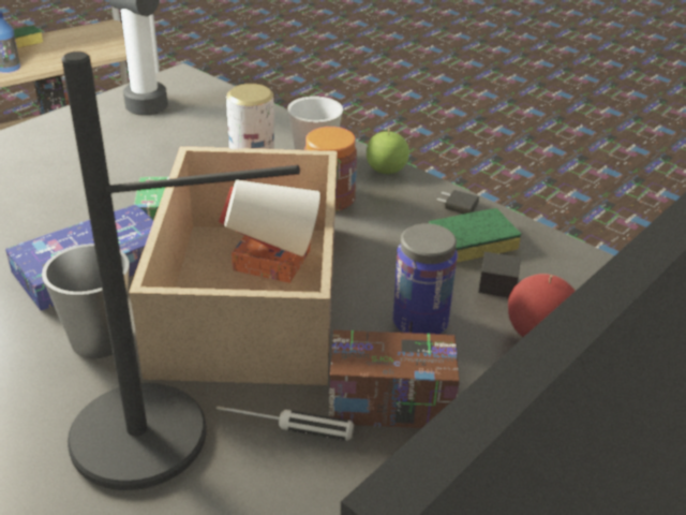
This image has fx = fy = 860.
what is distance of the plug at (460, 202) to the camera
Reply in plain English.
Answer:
Looks like 121.1 cm.
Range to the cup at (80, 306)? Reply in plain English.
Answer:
89.9 cm.
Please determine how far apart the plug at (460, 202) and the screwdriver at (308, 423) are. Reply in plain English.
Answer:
It comes to 46.9 cm.
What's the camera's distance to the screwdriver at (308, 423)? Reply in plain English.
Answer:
About 86.3 cm from the camera.
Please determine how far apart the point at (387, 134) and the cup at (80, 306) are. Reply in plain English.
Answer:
55.6 cm or so.
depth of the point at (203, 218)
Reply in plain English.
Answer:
I'd say 115.9 cm.
